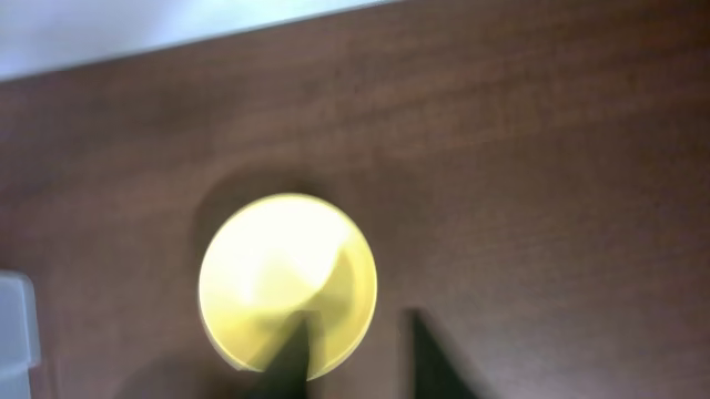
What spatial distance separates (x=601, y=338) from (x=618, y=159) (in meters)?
0.14

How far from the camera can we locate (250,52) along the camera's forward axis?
1.062 feet

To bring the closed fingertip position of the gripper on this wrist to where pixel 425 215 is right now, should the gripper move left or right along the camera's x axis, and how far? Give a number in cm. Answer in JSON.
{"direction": "right", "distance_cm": 6.0}

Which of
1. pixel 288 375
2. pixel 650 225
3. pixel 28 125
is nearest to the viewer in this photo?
pixel 288 375

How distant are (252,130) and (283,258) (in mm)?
119

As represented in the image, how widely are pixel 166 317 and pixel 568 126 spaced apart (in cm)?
36.5

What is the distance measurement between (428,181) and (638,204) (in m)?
0.17

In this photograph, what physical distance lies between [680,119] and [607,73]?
0.07 meters

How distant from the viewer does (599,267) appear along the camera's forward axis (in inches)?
11.02

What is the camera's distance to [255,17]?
0.32m

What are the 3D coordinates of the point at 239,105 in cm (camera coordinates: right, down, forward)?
(-9.9, -8.1, 31.5)

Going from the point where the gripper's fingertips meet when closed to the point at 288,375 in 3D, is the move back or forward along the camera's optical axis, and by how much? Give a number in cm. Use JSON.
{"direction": "back", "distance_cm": 3.0}

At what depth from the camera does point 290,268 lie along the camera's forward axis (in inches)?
10.30

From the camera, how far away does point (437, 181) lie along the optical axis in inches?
11.69

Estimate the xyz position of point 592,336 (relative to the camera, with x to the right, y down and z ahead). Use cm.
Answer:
(18.4, 10.5, 27.1)

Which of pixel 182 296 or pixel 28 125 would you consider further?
pixel 28 125

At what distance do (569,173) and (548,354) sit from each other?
0.472 feet

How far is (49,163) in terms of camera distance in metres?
0.31

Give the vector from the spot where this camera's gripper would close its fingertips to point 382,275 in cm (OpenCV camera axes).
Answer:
(2.4, 2.6, 19.1)

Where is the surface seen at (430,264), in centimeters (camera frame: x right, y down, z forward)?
(6.3, 5.2, 28.5)

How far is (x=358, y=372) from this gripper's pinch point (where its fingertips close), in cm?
20.4

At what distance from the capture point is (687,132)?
296mm

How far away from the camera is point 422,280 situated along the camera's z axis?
11.15 inches

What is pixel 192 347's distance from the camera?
0.923ft

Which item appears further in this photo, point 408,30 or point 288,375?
point 408,30

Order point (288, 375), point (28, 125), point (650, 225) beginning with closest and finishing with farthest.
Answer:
point (288, 375) < point (650, 225) < point (28, 125)
